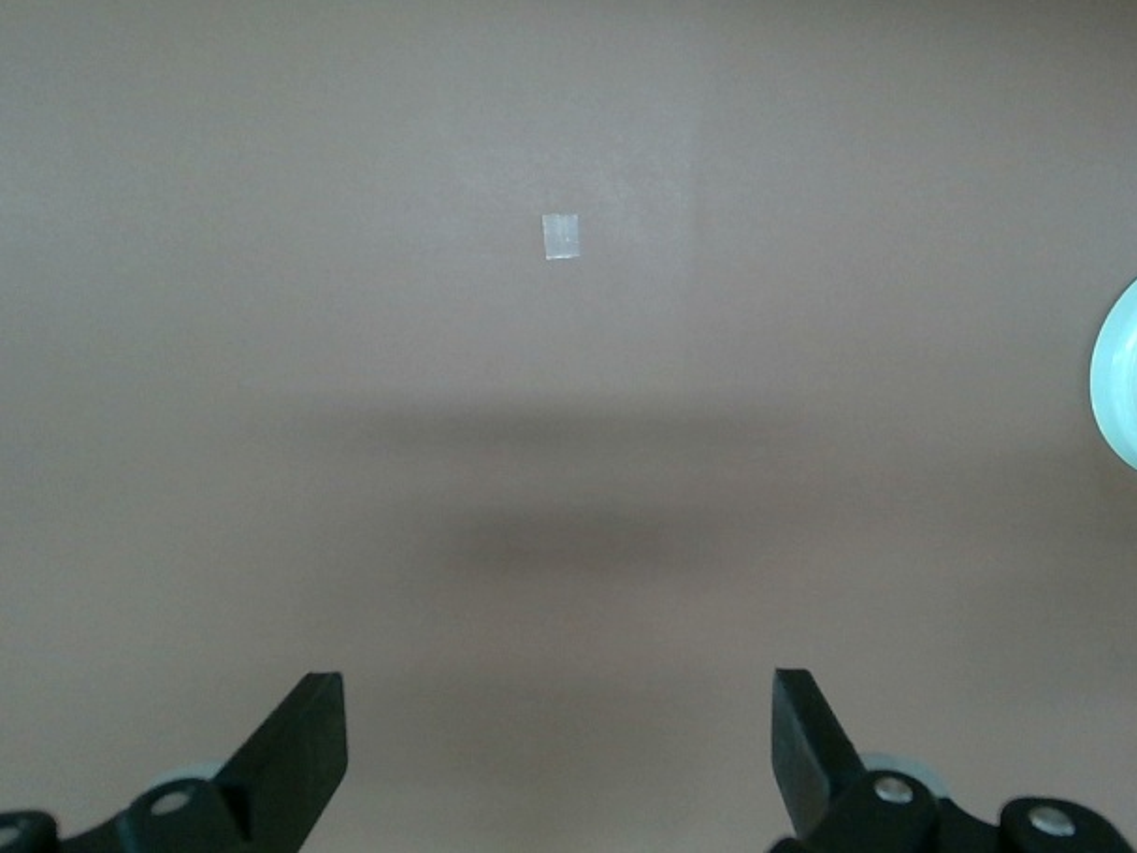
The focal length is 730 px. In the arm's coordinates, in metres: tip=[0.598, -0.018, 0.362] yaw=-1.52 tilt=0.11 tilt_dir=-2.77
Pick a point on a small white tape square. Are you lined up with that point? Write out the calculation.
Small white tape square: at (558, 225)
Going straight down, the gripper lands at: (571, 398)
Error right in the picture ≈ -0.007 m
Error up in the picture ≈ 0.124 m
Picture right, in the arm's axes = (cos(yaw), sin(yaw)) = (cos(-1.52), sin(-1.52)) = (0.051, -0.999)
Picture up, in the arm's axes = (-sin(yaw), cos(yaw)) = (0.999, 0.051)
Move = error right × picture right + error up × picture up = -0.007 × (0.051, -0.999) + 0.124 × (0.999, 0.051) = (0.124, 0.013) m
New position = tip + move = (0.598, -0.018) + (0.124, 0.013) = (0.722, -0.005) m
Distance to move = √(0.124² + 0.013²) = 0.125 m
Lined up (within 0.02 m)? 0.125 ≥ 0.02, so no
